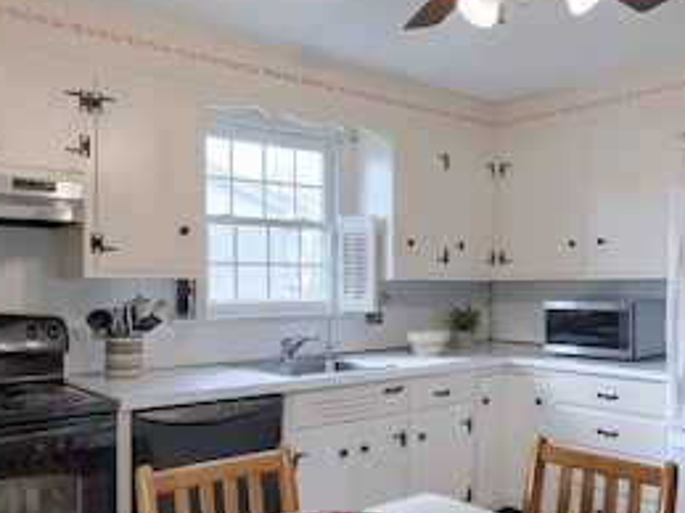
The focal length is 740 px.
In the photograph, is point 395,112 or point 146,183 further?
point 395,112

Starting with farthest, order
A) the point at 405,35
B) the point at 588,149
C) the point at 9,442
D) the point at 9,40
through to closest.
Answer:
the point at 588,149
the point at 405,35
the point at 9,40
the point at 9,442

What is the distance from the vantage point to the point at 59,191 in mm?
2737

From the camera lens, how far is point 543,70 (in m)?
3.66

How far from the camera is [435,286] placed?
14.5 ft

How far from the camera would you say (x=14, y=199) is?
8.60 ft

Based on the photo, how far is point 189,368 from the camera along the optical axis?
3330 millimetres

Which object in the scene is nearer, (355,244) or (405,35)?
(405,35)

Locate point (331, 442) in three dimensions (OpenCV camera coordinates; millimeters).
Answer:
(-37, 793, 3082)

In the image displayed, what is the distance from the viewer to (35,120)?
9.00ft

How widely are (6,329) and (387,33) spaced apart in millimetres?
1906

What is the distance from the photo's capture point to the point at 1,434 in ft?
7.35

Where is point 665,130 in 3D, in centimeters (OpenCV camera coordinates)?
(155, -59, 351)

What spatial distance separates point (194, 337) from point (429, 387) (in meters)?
1.12

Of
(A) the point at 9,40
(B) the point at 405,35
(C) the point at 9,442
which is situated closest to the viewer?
(C) the point at 9,442

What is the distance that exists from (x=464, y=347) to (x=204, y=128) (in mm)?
1990

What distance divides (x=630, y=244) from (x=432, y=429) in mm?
1344

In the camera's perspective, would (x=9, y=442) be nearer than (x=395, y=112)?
Yes

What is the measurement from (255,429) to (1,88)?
59.1 inches

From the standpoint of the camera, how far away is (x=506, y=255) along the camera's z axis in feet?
14.0

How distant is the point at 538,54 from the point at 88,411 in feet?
8.00

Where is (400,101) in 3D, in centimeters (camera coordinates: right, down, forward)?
(31, -78, 390)

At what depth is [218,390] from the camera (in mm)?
2738
